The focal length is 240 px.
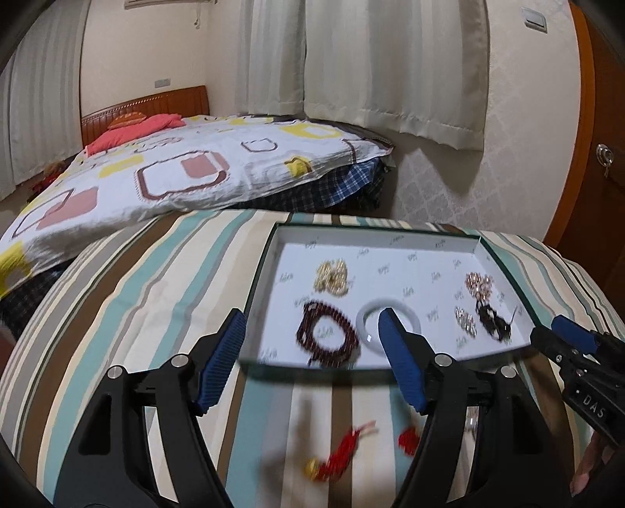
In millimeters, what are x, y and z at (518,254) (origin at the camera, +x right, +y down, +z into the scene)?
(400, 5, 341)

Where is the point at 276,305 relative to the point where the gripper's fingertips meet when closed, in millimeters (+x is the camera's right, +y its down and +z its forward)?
(-38, 22, 122)

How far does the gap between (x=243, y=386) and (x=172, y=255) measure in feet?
0.76

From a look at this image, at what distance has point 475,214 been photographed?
75.2 centimetres

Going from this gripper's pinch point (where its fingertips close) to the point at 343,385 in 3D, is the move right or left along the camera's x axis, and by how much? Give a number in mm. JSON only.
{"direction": "right", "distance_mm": 27}

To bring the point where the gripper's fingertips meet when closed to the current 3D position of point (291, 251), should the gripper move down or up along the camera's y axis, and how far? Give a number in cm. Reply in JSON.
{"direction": "up", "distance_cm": 3.7}

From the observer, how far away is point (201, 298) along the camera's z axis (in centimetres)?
25.2

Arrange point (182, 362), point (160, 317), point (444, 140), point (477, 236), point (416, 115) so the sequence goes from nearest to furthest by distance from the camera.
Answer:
point (182, 362)
point (160, 317)
point (477, 236)
point (444, 140)
point (416, 115)

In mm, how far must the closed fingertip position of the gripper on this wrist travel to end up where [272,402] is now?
100

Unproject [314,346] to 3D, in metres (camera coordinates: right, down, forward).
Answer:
(0.002, 0.085, 0.208)

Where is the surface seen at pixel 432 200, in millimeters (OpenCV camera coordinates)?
(485, -211, 878)

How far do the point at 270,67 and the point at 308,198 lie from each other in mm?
882

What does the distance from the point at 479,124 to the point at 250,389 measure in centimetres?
90.7

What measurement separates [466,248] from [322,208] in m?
0.54

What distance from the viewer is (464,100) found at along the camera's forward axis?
52.9cm

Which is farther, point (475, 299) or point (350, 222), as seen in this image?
point (350, 222)

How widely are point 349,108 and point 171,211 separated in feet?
2.60

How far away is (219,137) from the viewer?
829 mm

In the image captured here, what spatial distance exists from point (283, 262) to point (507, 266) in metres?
0.37

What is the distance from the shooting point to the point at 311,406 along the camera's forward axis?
0.17 metres

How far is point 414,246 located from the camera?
0.34 meters

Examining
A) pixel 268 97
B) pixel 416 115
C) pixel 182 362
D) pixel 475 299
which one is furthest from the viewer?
pixel 268 97

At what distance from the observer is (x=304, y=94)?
3.568 ft

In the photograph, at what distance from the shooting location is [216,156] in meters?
0.64

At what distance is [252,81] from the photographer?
3.855 feet

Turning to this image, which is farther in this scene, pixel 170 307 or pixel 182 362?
pixel 170 307

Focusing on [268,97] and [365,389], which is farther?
[268,97]
